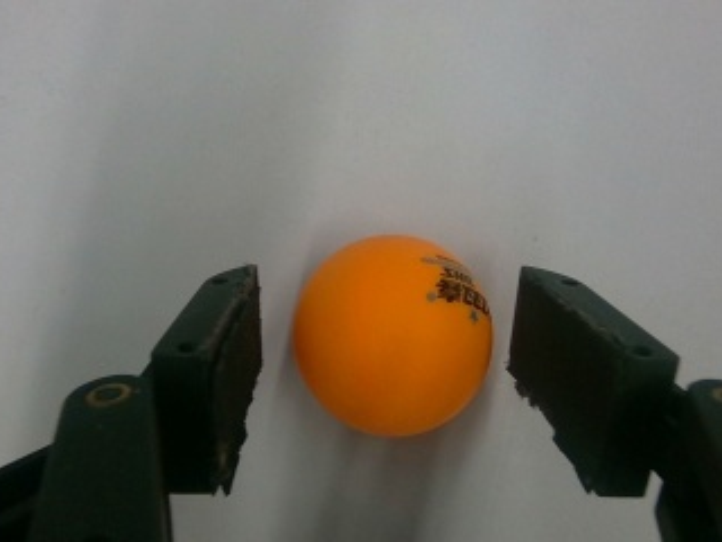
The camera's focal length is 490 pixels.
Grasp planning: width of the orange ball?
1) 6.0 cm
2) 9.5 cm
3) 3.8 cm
3
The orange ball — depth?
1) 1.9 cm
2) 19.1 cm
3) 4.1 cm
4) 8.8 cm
4
